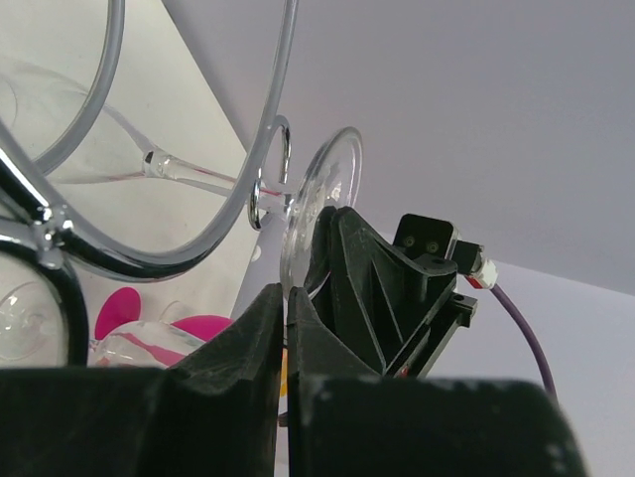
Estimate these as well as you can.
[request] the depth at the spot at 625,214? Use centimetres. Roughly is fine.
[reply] 57
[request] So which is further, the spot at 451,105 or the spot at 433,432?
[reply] spot at 451,105
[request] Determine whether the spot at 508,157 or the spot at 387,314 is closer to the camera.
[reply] spot at 387,314
